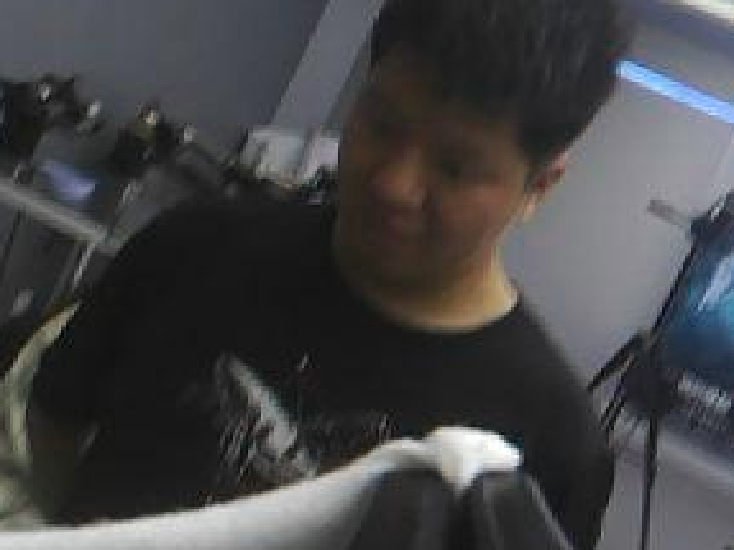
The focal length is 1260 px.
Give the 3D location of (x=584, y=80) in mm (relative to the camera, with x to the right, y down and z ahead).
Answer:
(152, -136, 874)

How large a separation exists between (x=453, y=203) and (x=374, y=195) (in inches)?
2.30

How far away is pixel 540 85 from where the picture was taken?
2.809ft

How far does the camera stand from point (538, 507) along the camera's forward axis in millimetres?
110

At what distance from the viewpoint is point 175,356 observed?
3.385 ft

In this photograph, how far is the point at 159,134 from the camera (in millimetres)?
3461

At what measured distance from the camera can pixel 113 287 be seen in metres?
1.112

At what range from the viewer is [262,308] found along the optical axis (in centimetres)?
101.9

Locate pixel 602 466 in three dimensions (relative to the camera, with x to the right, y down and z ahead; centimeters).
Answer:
(18.8, 15.3, 100.8)

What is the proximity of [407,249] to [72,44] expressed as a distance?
3595mm

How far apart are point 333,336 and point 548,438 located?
0.185 metres

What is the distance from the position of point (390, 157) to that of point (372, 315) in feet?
0.486

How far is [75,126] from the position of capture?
332.9 centimetres

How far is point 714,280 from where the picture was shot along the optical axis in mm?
5333

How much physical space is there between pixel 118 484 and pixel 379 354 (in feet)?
0.809

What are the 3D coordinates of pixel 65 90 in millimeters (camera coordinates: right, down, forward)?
(-768, -472, 3270)

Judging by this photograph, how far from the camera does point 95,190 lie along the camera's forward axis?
10.870 ft

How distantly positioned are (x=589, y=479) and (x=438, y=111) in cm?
32.4
